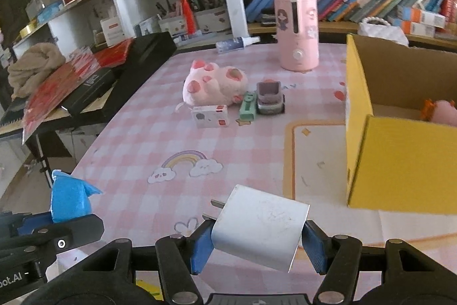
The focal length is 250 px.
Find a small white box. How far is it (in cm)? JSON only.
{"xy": [208, 116], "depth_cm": 37.2}
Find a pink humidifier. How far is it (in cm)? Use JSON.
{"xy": [296, 16], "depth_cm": 40.1}
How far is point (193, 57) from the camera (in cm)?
63.9
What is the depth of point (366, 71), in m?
0.341
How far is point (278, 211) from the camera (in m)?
0.129
